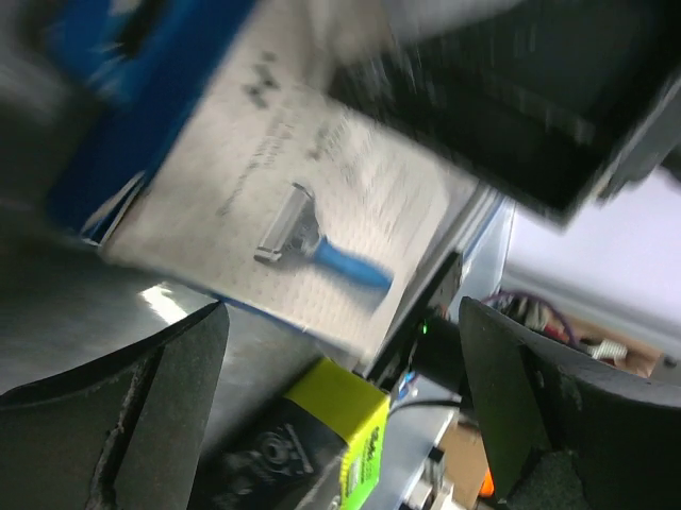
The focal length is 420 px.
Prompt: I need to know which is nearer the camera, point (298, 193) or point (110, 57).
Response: Point (110, 57) is closest.

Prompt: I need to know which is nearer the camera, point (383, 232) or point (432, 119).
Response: Point (432, 119) is closest.

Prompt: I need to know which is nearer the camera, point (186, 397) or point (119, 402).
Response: Point (119, 402) is closest.

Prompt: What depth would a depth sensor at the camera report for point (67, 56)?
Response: Roughly 9.9 cm.

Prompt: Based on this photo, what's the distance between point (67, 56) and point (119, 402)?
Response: Close to 8.2 cm.

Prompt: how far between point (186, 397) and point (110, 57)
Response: About 8.9 cm, straight-line.

